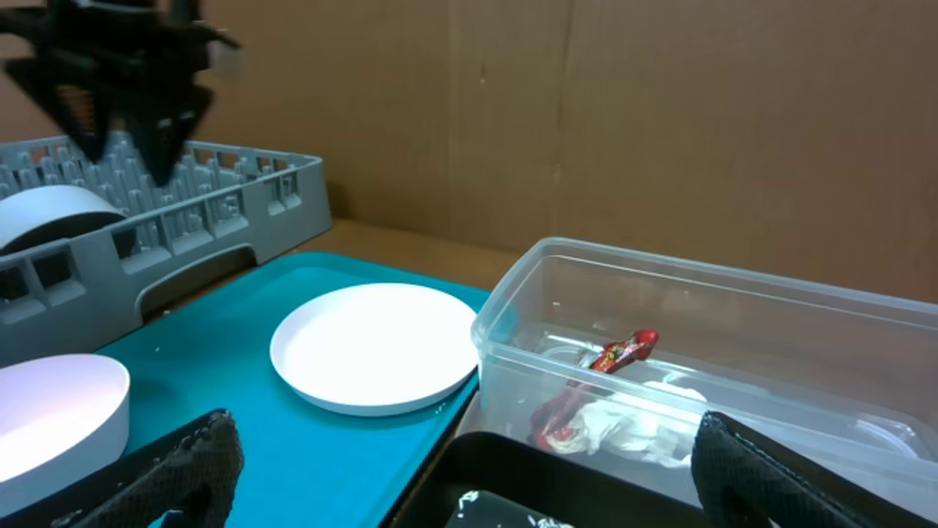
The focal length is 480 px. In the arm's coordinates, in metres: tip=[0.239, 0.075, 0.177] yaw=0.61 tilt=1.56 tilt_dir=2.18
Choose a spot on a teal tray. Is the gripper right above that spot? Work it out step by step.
Teal tray: at (333, 462)
Going straight down, the gripper lands: below the image
Offset right in the image ≈ -0.081 m
Offset up in the image ≈ 0.159 m
Image right, in the arm's axes = (cos(yaw), sin(yaw)) = (cos(0.61), sin(0.61)) = (0.820, 0.573)
Image up, in the arm's axes = (-sin(yaw), cos(yaw)) = (-0.573, 0.820)
Move = offset right × image right + offset up × image up = -0.081 × (0.820, 0.573) + 0.159 × (-0.573, 0.820) = (-0.158, 0.084) m
Goal = tip + move = (0.239, 0.075) + (-0.158, 0.084) = (0.081, 0.159) m
Length of the move = √((-0.158)² + 0.084²) = 0.179 m
Lined up (within 0.02 m)? 0.179 ≥ 0.02, so no
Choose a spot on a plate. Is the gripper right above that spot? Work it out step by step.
Plate: at (373, 349)
Going straight down, the gripper lands: below the image
Offset right in the image ≈ -0.075 m
Offset up in the image ≈ 0.280 m
Image right, in the arm's axes = (cos(yaw), sin(yaw)) = (cos(0.61), sin(0.61)) = (0.820, 0.573)
Image up, in the arm's axes = (-sin(yaw), cos(yaw)) = (-0.573, 0.820)
Move = offset right × image right + offset up × image up = -0.075 × (0.820, 0.573) + 0.280 × (-0.573, 0.820) = (-0.222, 0.187) m
Goal = tip + move = (0.239, 0.075) + (-0.222, 0.187) = (0.017, 0.262) m
Length of the move = √((-0.222)² + 0.187²) = 0.290 m
Lined up (within 0.02 m)? 0.290 ≥ 0.02, so no
